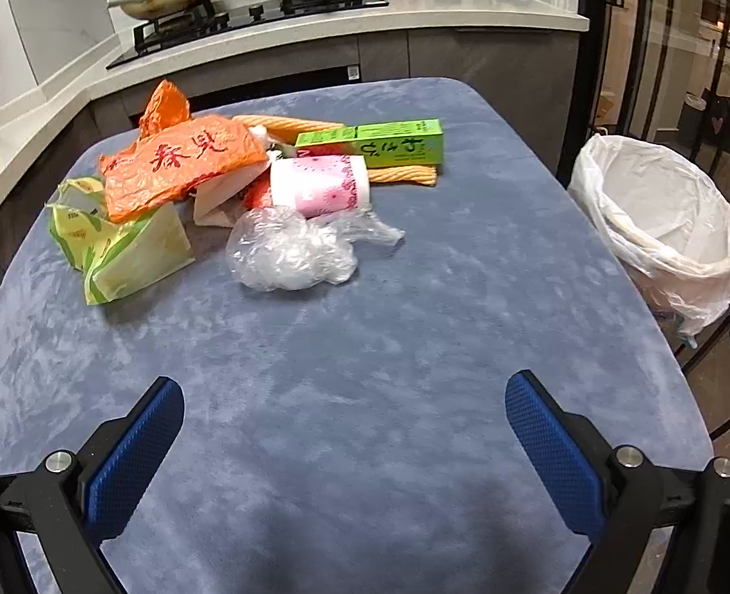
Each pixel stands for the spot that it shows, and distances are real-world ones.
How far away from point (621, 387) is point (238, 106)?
0.633 metres

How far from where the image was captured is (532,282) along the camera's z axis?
0.303 m

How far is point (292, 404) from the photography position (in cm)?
25.1

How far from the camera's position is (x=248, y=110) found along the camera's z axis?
54.8 centimetres

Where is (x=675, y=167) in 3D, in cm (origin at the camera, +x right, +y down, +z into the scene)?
(45.6, -17.1, 41.9)

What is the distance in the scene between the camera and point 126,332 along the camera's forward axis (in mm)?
291

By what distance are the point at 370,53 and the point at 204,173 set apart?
699 mm

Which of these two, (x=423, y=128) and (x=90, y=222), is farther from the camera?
(x=423, y=128)

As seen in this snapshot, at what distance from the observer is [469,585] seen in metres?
0.172

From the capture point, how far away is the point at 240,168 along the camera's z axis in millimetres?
308

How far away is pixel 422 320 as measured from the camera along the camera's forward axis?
0.288 meters

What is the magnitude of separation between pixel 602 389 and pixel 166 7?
1.173 m

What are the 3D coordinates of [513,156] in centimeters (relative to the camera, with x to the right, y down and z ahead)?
(17.6, -16.0, 42.0)

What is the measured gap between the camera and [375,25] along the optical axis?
72.8 centimetres

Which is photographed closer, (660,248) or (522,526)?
(522,526)

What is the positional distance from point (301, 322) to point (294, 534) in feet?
0.503

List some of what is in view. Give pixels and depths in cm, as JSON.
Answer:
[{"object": "blue cloth", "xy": [340, 356], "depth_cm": 27.2}]

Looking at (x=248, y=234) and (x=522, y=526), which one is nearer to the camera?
(x=522, y=526)
